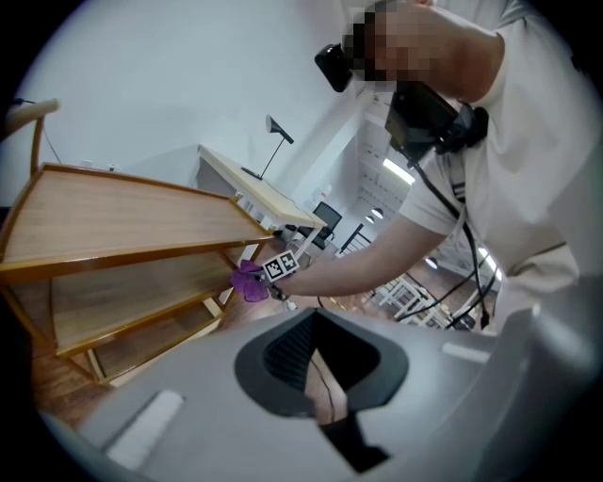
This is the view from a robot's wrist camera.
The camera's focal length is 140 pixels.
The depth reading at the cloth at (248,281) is 0.5 m.
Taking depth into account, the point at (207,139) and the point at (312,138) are 1.3 m apart.
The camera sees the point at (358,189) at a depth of 4.3 m.
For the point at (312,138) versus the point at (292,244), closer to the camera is the point at (312,138).
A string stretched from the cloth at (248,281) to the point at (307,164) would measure 1.7 m.
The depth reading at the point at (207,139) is 0.8 m.
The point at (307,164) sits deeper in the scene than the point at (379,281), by 1.4 m.
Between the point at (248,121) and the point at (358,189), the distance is 4.1 m.
